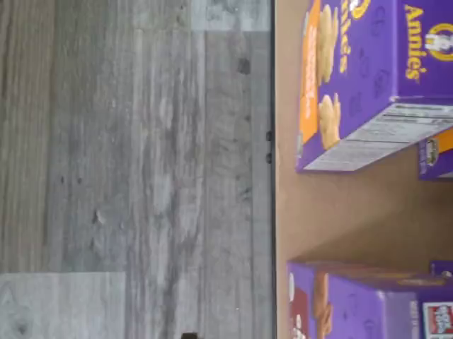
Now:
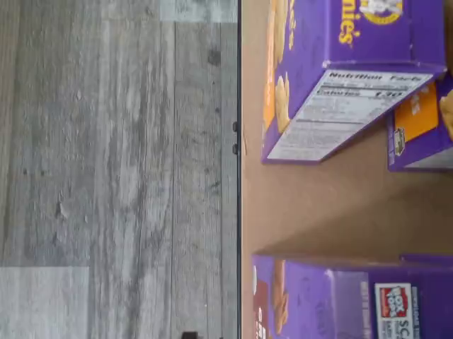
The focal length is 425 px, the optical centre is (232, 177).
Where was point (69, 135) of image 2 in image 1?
[104, 143]
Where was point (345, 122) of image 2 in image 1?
[393, 141]
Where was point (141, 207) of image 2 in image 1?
[175, 214]
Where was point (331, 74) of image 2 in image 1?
[397, 106]
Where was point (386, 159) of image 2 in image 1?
[416, 167]
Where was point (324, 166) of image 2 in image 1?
[357, 175]
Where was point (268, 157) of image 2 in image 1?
[305, 168]
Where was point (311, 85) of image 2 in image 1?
[372, 112]
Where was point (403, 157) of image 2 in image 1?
[436, 167]
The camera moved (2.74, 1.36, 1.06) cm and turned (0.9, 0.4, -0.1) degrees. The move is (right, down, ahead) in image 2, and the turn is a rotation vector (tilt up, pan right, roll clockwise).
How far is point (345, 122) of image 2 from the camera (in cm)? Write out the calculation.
In image 1: (393, 141)
Lens distortion: small
With the camera's turn undone = (393, 141) rotated by (-0.9, -0.4, 0.1) degrees = (389, 148)
Parallax in x = 389 − 345 = 44 px
Pixels from centre = 389 − 232 = 157 px
Depth = (focal length × move right − pixels from centre × move ahead) ÷ parallax = (425 × 2.74 − 157 × 1.06) ÷ 44 = (1164.5 − 166.42) ÷ 44 = 998.08 ÷ 44 = 22.7 cm
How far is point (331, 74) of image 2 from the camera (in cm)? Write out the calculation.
In image 1: (397, 106)
Lens distortion: small
With the camera's turn undone = (397, 106) rotated by (-0.9, -0.4, 0.1) degrees = (393, 113)
Parallax in x = 393 − 331 = 62 px
Pixels from centre = 393 − 232 = 161 px
Depth = (focal length × move right − pixels from centre × move ahead) ÷ parallax = (425 × 2.74 − 161 × 1.06) ÷ 62 = (1164.5 − 170.66) ÷ 62 = 993.84 ÷ 62 = 16.0 cm
